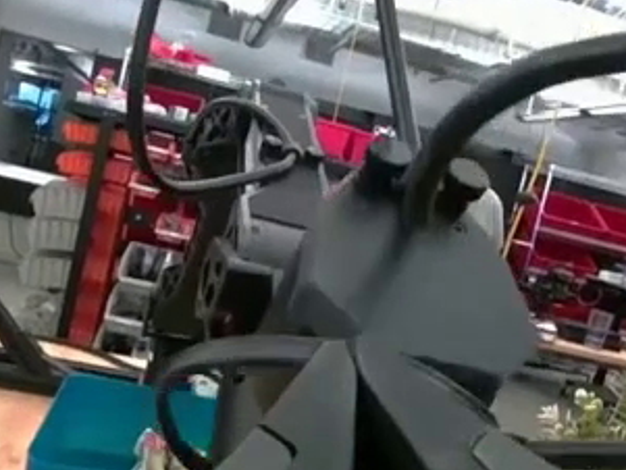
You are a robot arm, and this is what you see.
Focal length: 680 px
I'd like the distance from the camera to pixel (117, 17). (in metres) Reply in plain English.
The camera depth at pixel (117, 17) is 4.4 meters.
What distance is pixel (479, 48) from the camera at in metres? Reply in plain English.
Along the camera's viewing axis, pixel (479, 48) is 4.6 meters out.
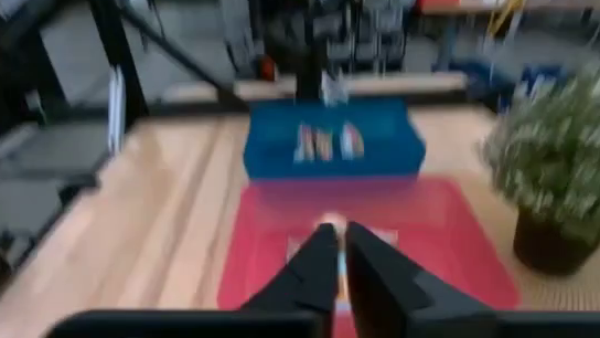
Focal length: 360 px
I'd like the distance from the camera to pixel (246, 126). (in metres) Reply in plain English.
The camera depth at pixel (246, 126) is 0.7 meters.
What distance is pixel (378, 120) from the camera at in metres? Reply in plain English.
Along the camera's viewing axis, pixel (378, 120) is 0.6 meters out.
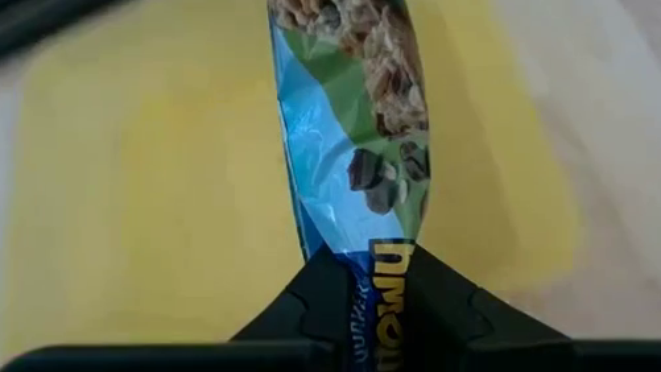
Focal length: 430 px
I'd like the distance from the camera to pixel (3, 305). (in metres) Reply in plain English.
The camera depth at pixel (3, 305) is 0.3 meters.
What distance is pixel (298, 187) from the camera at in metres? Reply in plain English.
Along the camera's viewing axis, pixel (298, 187) is 0.1 meters out.
